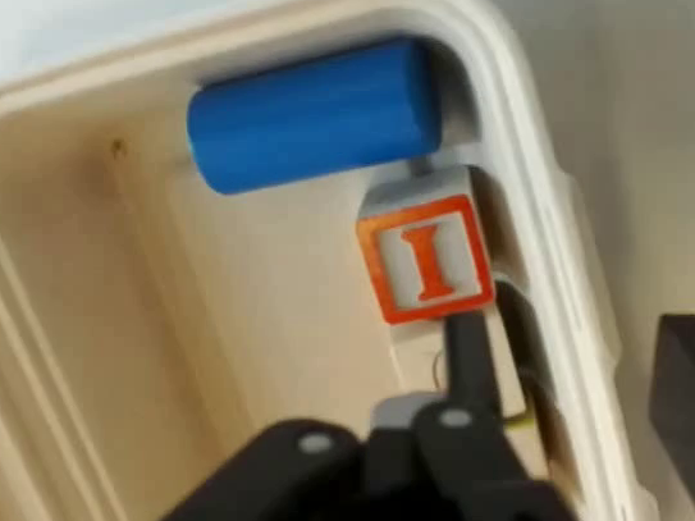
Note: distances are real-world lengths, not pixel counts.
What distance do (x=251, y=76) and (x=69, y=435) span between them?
9.8 centimetres

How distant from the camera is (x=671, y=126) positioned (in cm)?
23.9

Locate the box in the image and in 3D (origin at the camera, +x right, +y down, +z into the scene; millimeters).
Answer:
(161,260), at (-55, 0, 281)

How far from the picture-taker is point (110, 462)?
241 mm

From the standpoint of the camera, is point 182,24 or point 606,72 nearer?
point 182,24

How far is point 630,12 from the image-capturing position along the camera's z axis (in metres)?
0.23

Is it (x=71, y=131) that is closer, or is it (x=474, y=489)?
(x=474, y=489)

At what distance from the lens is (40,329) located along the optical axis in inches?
8.90

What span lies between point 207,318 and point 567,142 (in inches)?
4.68

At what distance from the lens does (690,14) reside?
0.747ft

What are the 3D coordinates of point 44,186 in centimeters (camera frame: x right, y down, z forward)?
(-7.5, -1.8, 23.9)

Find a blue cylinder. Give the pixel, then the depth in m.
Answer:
(312, 115), 0.217 m

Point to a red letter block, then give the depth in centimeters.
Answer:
(428, 260), 24.0 centimeters

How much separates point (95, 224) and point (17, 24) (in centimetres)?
6.5

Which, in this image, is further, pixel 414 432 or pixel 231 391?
pixel 231 391

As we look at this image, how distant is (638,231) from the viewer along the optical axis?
25.1 cm

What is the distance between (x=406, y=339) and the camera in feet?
0.84

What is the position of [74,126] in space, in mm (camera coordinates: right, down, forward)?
(-67, -33, 238)

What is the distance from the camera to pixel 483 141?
0.801 ft
